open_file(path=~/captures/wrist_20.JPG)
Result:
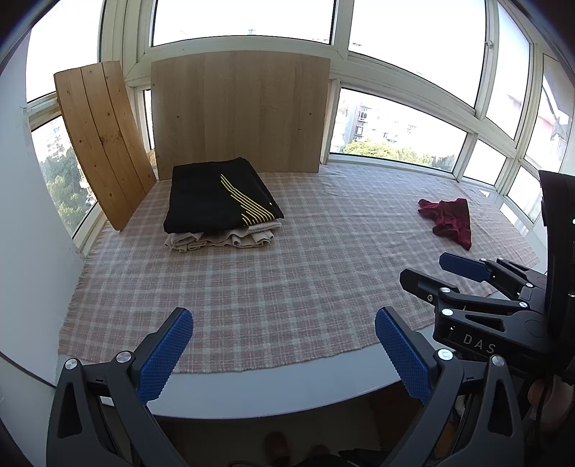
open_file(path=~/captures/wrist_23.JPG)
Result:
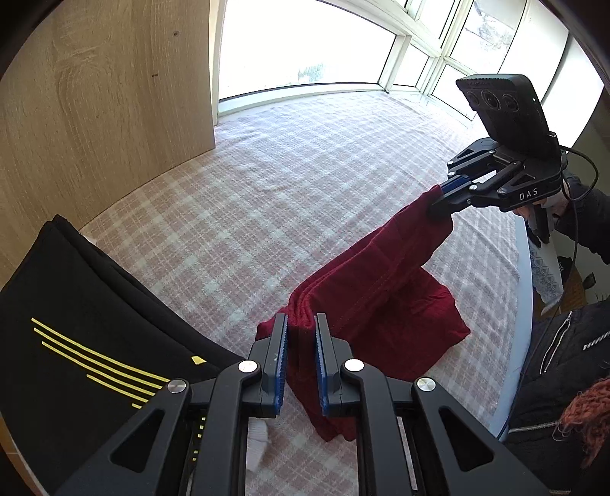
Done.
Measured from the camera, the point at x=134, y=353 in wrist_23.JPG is thirteen centimetres away.
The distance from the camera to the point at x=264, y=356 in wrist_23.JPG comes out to eight centimetres.
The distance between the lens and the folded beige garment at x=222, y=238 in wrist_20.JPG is forty-four centimetres.
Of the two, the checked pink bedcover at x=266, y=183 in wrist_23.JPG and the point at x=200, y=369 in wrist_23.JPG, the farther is the checked pink bedcover at x=266, y=183 in wrist_23.JPG.
